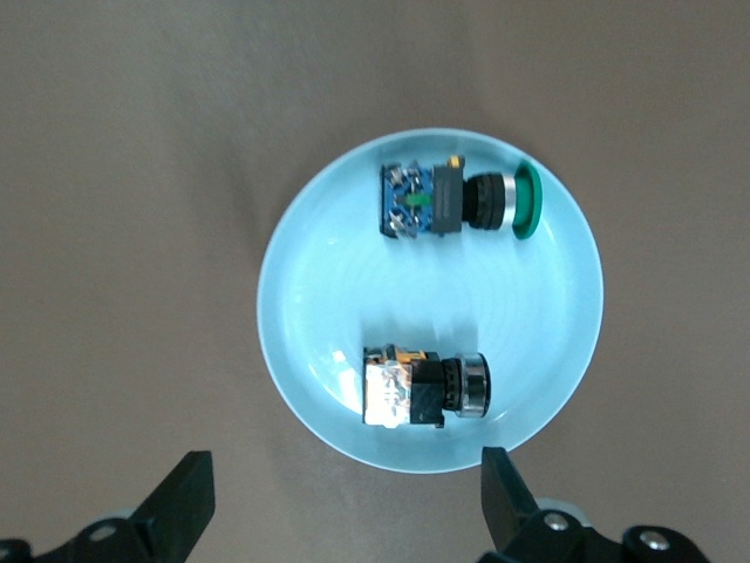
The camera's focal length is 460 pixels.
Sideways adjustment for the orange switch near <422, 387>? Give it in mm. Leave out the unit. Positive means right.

+32

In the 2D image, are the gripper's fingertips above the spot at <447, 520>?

yes

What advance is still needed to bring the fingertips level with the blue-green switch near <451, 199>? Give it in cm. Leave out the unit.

5.7

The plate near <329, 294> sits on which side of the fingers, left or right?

left

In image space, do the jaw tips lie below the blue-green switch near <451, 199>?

yes

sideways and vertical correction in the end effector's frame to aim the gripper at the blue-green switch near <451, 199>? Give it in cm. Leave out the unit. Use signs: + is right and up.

(+4.4, +9.8)

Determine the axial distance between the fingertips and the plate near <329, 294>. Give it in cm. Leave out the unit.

8.6

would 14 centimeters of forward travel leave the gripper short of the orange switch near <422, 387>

no

